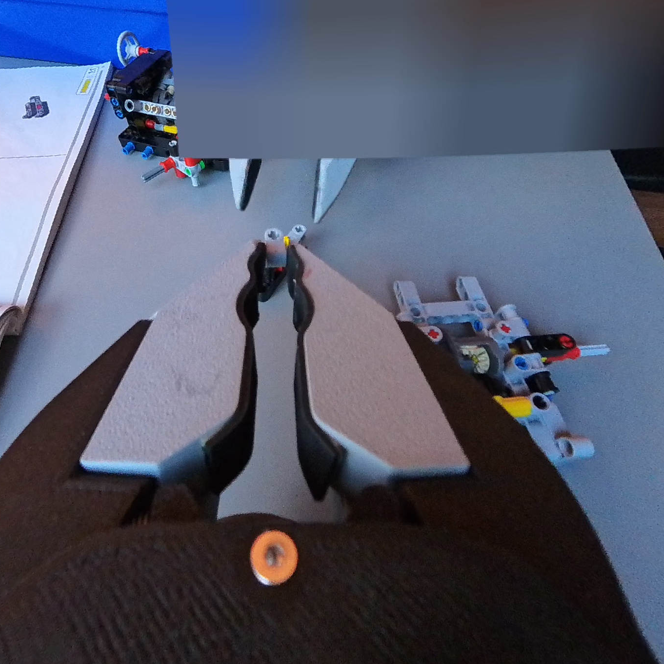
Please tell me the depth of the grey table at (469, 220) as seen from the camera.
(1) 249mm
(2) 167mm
1
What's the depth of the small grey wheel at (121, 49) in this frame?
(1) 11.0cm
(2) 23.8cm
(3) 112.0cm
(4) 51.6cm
2
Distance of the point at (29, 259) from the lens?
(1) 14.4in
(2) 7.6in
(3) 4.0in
2
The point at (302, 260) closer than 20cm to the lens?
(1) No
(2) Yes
2
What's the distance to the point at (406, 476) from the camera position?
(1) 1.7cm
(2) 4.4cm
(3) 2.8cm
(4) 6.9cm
4
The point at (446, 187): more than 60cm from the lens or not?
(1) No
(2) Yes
1
